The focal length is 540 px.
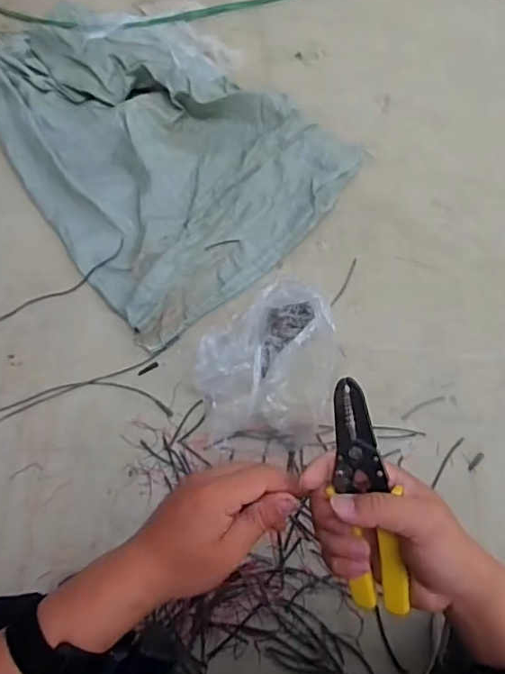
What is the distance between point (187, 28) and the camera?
1328mm

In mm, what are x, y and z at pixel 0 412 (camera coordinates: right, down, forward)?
(-429, 128, 948)

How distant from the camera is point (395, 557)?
36.4 centimetres

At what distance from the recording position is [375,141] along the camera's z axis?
1.217m

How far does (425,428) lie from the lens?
0.935 metres

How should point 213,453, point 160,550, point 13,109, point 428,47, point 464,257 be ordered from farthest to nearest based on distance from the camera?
1. point 428,47
2. point 13,109
3. point 464,257
4. point 213,453
5. point 160,550

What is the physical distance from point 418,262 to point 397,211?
0.135 metres

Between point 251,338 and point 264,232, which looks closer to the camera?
point 251,338

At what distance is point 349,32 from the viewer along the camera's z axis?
1334 mm

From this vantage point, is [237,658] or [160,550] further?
[237,658]

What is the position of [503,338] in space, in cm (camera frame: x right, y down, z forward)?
(48.0, 0.3, 101.1)

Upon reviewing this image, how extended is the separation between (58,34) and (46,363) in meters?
0.834

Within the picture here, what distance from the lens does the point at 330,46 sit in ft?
4.307

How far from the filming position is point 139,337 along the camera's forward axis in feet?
3.258

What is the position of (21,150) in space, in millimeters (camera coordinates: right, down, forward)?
(-486, -394, 1161)

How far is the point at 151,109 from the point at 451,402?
86.0cm

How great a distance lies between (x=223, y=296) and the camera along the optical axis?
3.368ft

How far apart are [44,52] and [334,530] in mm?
1324

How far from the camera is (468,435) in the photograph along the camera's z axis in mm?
933

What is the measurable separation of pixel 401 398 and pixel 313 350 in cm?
18.4

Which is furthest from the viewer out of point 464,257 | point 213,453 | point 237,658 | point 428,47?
point 428,47

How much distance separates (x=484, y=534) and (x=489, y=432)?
0.173 meters

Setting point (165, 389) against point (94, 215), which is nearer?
point (165, 389)
